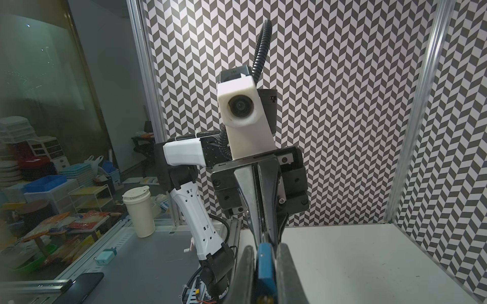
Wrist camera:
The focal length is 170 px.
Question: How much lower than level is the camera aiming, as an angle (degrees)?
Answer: 16

